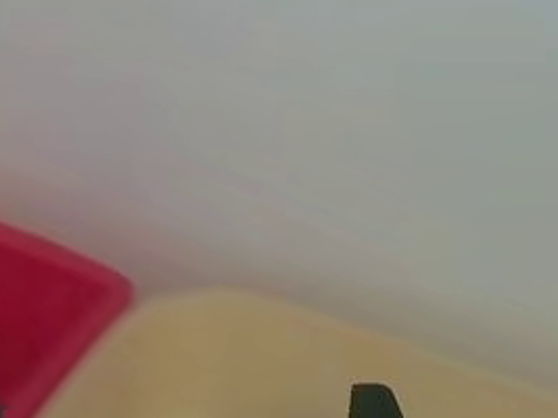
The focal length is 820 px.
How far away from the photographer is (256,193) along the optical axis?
1.263 feet

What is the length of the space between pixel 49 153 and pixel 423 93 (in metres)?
0.20

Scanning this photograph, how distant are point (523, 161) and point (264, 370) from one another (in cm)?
13.7

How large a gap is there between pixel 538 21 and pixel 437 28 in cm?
3.4

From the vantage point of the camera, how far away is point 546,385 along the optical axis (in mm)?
381

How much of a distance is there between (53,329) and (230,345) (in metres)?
0.09

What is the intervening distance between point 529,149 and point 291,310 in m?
0.11

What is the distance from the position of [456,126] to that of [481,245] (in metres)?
0.06

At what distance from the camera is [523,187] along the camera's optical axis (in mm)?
338

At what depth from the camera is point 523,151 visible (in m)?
0.33

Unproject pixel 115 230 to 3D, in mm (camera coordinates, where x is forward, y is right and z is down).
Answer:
(425, -86, 12)

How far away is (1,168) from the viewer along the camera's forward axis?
1.417 ft

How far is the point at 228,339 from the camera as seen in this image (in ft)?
1.18

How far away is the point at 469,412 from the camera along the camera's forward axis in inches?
13.64

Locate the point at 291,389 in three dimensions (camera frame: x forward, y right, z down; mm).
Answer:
(366, 5, 80)

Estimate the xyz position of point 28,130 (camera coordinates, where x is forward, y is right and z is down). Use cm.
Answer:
(41.5, -13.0, -4.1)

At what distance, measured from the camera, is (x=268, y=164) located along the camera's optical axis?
37.5 cm

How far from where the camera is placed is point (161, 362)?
0.36m

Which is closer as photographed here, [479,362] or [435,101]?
[435,101]
